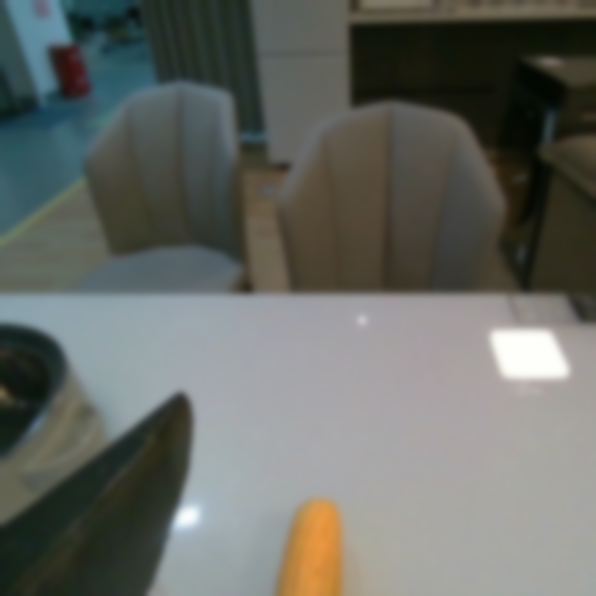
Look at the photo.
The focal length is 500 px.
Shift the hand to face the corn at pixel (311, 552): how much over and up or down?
left 41 millimeters, down 278 millimeters
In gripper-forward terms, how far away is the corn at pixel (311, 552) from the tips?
approximately 152 millimeters
